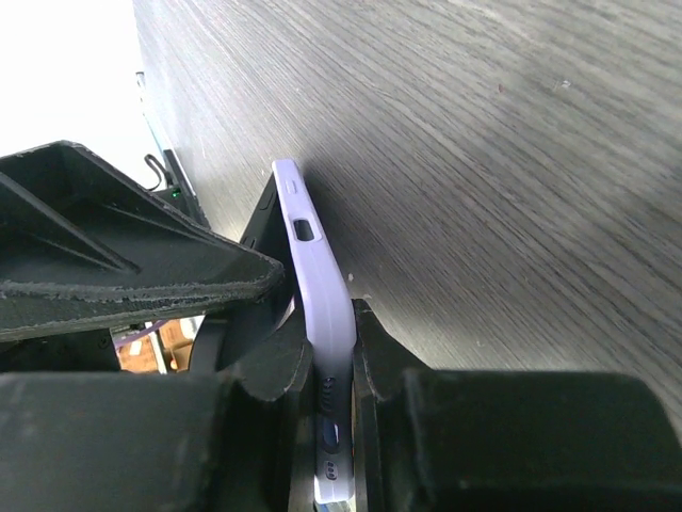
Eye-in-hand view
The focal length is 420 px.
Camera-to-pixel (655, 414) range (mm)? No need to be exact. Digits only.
32
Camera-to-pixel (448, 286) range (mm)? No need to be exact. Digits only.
144
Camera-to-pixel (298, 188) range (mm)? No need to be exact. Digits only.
159
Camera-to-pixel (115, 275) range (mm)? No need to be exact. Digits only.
104
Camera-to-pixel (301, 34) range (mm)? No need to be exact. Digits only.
187
